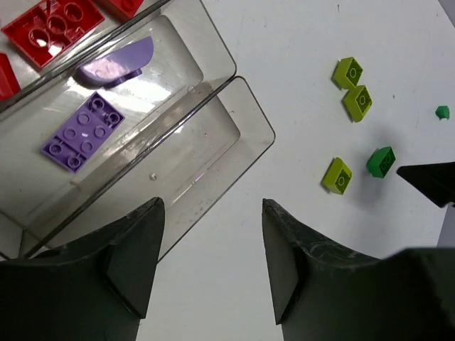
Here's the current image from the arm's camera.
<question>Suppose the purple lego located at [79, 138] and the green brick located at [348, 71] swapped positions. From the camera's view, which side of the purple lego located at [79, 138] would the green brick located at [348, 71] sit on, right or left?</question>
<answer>left</answer>
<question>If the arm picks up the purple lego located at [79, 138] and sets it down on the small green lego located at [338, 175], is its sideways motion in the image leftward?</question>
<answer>no</answer>
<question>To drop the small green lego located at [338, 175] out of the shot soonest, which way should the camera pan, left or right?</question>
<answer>left</answer>
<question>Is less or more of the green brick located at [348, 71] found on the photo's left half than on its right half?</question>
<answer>less</answer>
